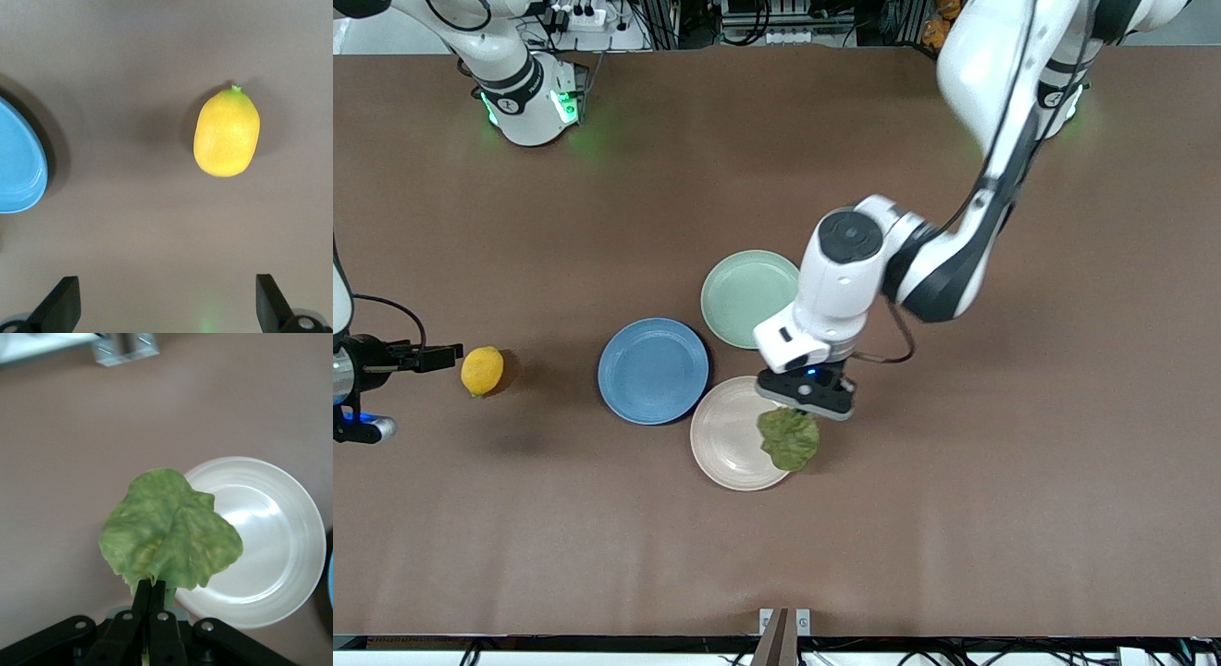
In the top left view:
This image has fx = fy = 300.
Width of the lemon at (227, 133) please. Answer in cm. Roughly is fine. Roughly 6 cm.
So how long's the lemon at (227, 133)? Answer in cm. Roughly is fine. Best guess, 9 cm.
